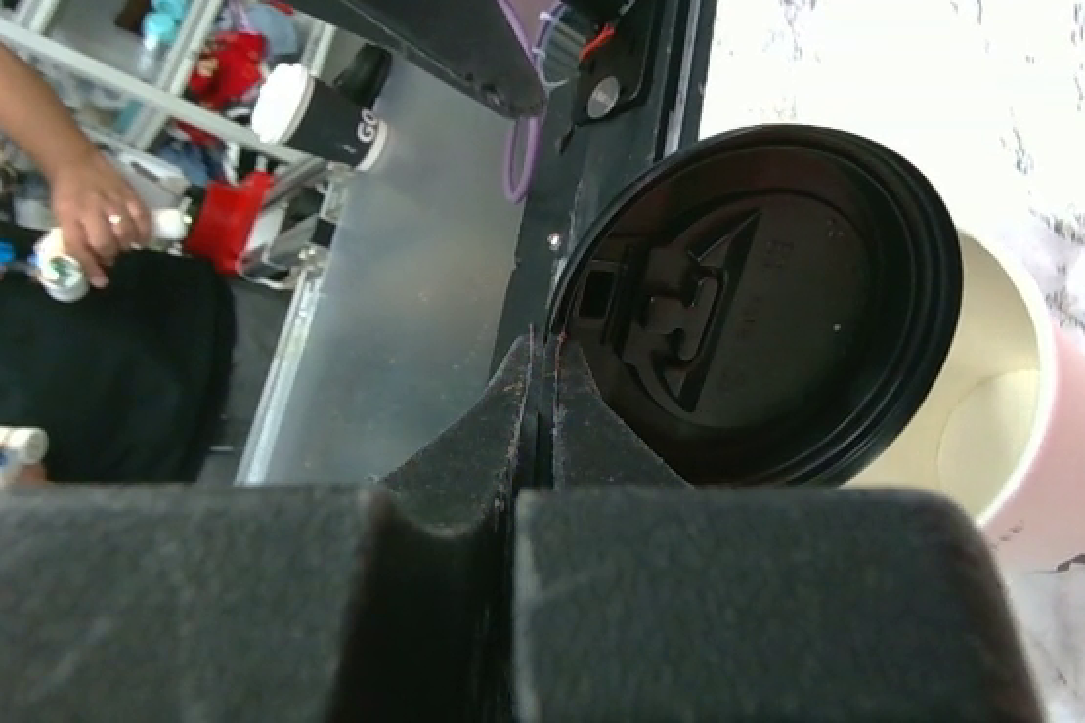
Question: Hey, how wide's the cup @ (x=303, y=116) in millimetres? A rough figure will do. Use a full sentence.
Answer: The physical width of the cup @ (x=303, y=116) comes out to 74 millimetres.

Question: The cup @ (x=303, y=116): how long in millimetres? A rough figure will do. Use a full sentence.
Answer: The estimate for the length of the cup @ (x=303, y=116) is 136 millimetres.

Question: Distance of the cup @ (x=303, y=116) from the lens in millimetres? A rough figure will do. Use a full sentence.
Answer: Seen from the camera, the cup @ (x=303, y=116) lies at a depth of 777 millimetres.

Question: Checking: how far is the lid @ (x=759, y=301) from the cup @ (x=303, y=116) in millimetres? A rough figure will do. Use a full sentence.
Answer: distance from the lid @ (x=759, y=301) to the cup @ (x=303, y=116) is roughly 707 millimetres

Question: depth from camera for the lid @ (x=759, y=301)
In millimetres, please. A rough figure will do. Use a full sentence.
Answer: The photo places the lid @ (x=759, y=301) at a depth of 164 millimetres.

